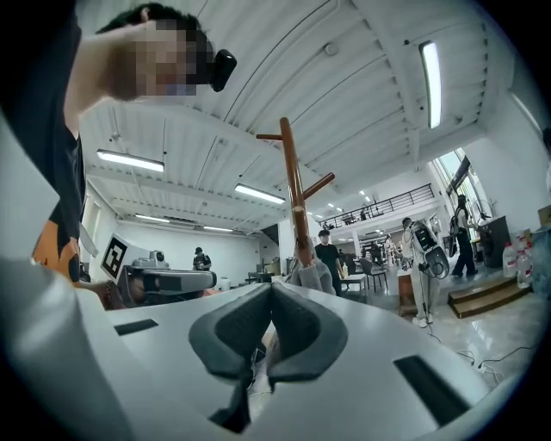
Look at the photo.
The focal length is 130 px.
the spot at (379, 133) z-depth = 151 centimeters.
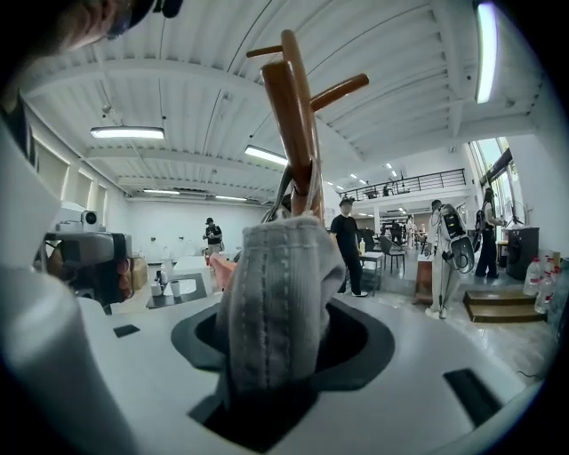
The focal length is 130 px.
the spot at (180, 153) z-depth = 218 centimeters.
